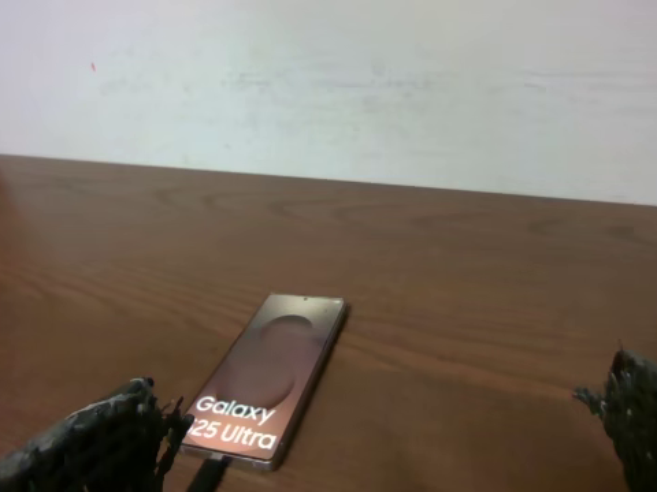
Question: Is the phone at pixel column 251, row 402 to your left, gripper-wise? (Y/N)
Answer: Y.

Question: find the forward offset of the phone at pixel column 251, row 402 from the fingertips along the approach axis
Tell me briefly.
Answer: 15.2cm from the fingertips.

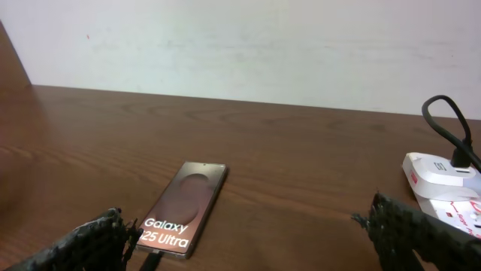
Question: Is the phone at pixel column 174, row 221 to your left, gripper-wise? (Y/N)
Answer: Y.

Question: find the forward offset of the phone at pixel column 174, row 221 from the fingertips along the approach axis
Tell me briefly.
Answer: 15.2cm from the fingertips.

